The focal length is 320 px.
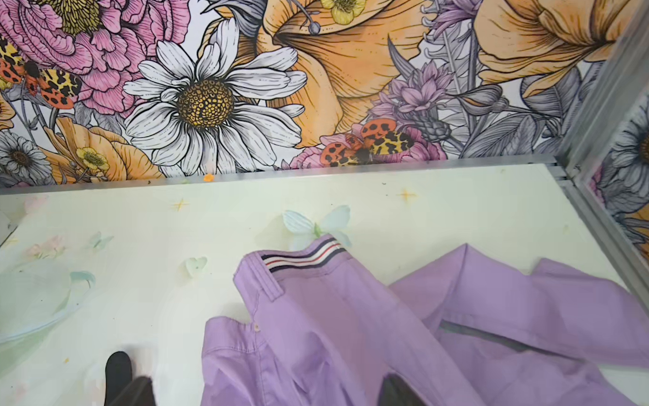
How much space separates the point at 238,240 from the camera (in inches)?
18.85

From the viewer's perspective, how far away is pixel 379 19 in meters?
0.438

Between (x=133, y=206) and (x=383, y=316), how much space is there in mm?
480

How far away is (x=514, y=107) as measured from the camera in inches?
21.23

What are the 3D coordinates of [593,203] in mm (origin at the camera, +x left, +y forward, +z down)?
(-380, 545, 1)

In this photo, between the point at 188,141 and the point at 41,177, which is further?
the point at 41,177

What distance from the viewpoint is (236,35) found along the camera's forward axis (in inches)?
17.14

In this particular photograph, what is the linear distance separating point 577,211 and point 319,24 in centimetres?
43.0

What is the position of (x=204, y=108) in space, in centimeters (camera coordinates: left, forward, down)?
(20.4, 50.9, -14.7)

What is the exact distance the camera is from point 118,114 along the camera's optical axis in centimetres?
50.7

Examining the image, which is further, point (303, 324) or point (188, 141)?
point (188, 141)

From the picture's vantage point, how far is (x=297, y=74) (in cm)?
48.1

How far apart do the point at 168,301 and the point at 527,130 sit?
1.964ft

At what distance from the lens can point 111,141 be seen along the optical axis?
0.544 m

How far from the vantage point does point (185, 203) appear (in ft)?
1.763

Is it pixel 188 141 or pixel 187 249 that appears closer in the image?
pixel 187 249

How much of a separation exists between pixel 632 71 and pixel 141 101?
0.687 m
